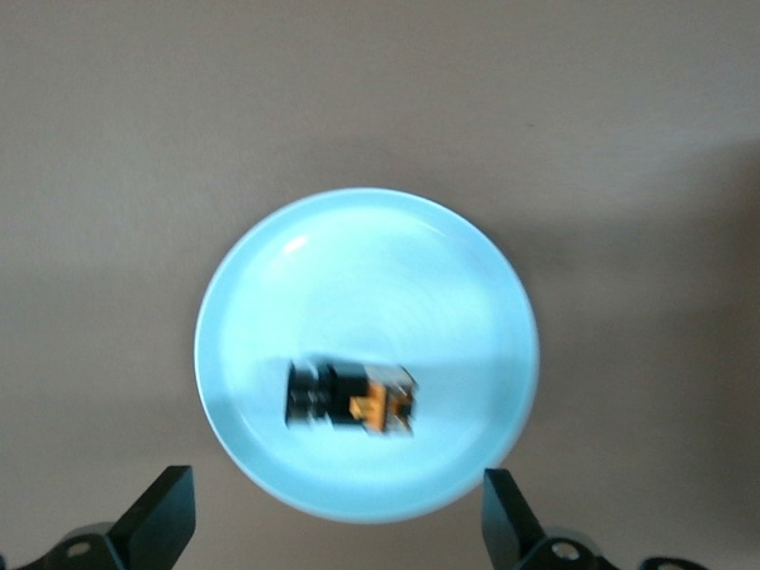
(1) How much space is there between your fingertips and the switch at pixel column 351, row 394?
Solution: Around 8.6 cm, I'd say.
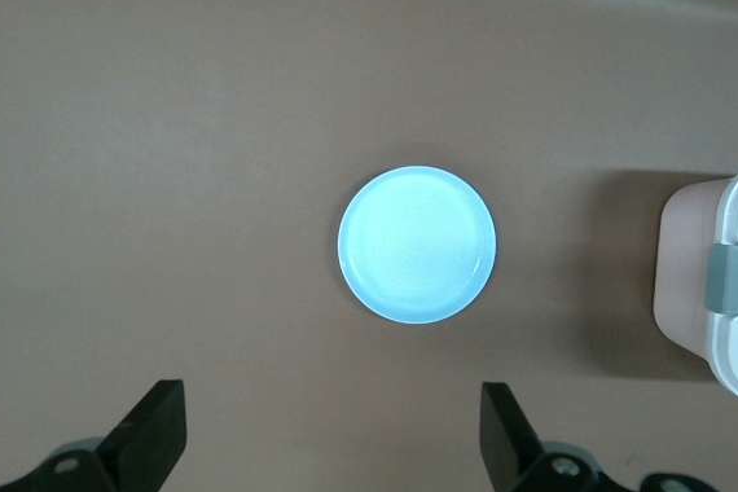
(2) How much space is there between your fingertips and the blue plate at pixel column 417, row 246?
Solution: Around 44.7 cm, I'd say.
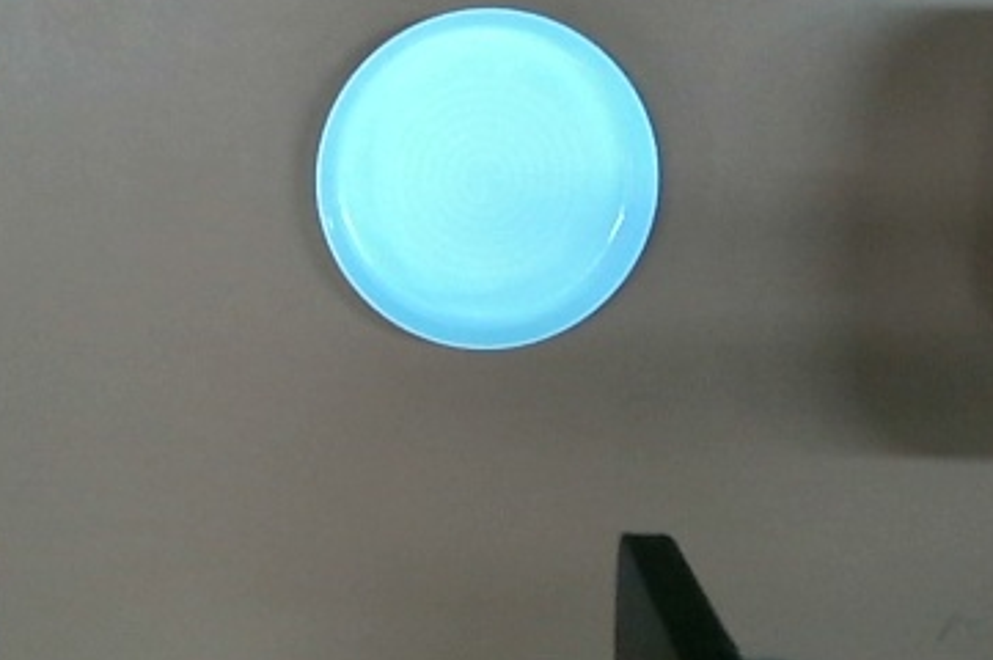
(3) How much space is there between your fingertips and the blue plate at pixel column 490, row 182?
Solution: Around 44.1 cm, I'd say.
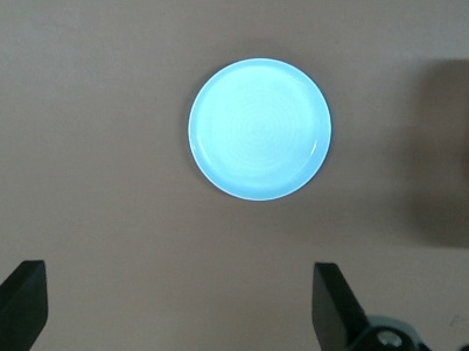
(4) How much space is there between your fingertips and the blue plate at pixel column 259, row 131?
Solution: Around 44.9 cm, I'd say.
